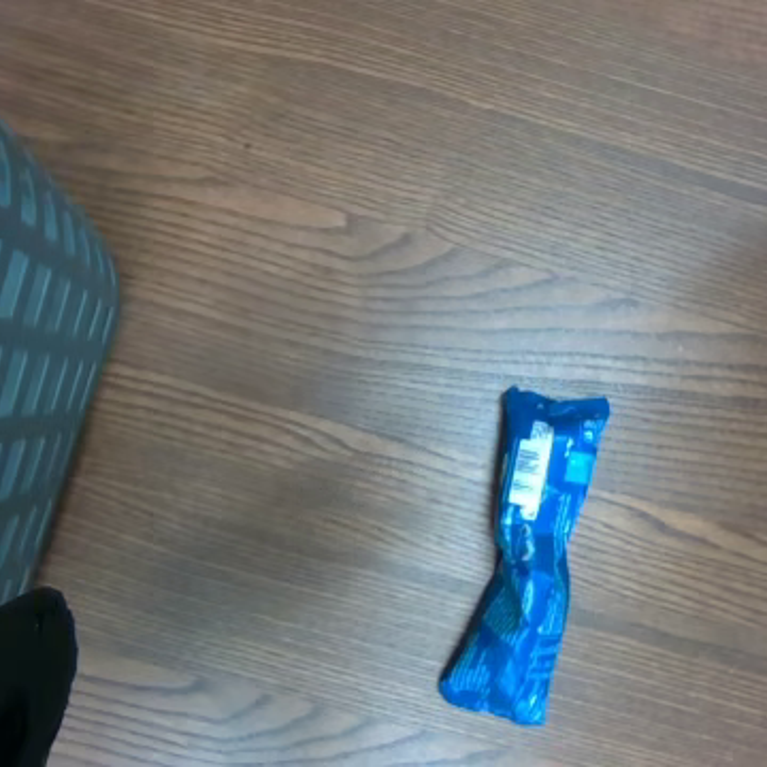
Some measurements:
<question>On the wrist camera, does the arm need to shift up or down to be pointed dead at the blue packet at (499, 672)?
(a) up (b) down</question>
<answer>(b) down</answer>
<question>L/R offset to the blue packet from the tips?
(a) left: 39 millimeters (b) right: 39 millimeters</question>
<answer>(b) right: 39 millimeters</answer>
